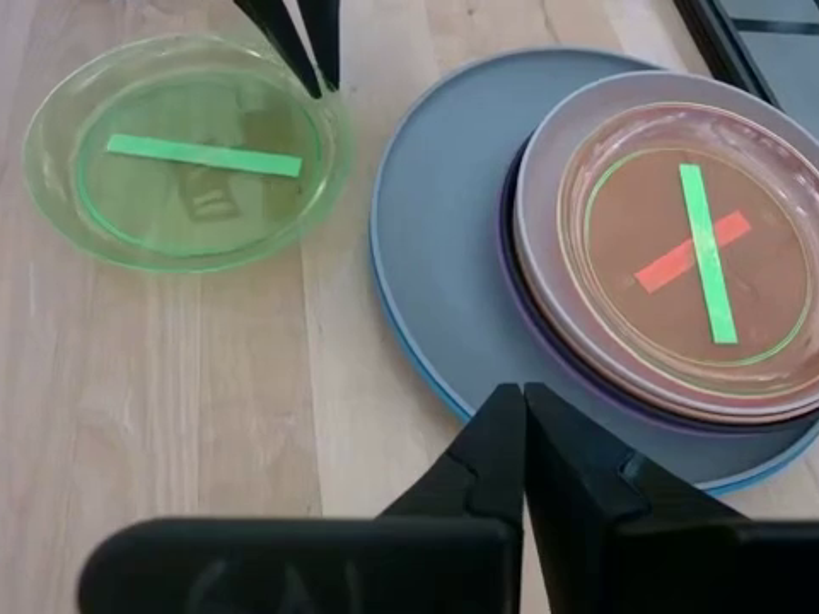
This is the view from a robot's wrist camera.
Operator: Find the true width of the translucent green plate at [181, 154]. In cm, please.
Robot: About 16.1 cm across.
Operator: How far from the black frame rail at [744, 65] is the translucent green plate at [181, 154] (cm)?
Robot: approx 37.5 cm
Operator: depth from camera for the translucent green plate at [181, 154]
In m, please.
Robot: It's about 0.290 m away.
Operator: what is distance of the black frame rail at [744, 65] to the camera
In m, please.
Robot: 0.391 m.
